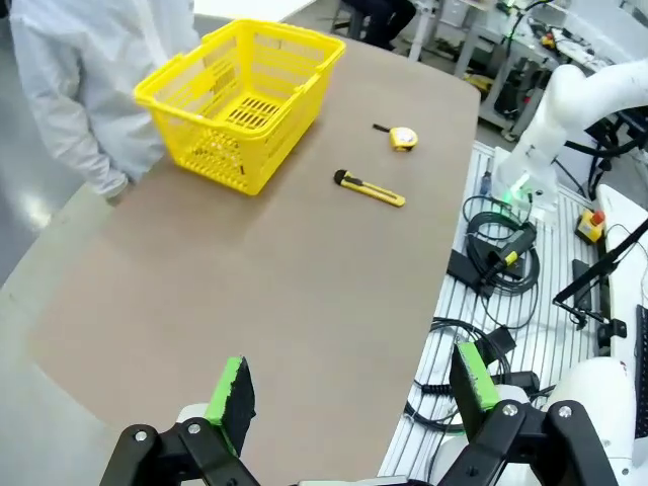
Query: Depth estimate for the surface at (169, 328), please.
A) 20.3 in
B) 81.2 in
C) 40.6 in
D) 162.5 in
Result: A
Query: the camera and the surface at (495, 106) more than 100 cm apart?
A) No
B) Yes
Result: B
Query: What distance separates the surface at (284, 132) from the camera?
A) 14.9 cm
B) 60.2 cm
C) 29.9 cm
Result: B
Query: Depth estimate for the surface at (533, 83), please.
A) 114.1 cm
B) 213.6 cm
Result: B
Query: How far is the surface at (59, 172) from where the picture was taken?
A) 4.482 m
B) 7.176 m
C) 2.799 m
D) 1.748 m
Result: D
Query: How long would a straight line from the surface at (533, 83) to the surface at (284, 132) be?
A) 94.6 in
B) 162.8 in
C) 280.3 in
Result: A
